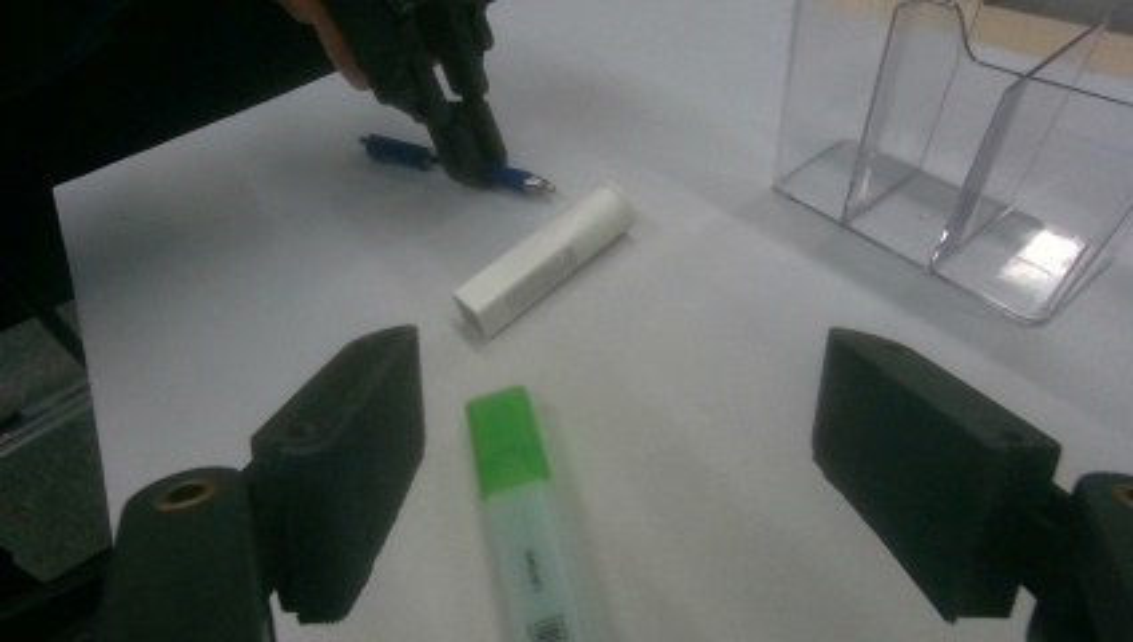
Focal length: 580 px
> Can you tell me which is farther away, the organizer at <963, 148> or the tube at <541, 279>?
the tube
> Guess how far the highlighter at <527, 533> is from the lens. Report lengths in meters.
0.177 meters
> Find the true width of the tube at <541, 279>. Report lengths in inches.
1.0 inches
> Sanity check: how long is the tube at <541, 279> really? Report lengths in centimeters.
9.1 centimeters
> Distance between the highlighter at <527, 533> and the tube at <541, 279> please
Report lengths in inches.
4.4 inches
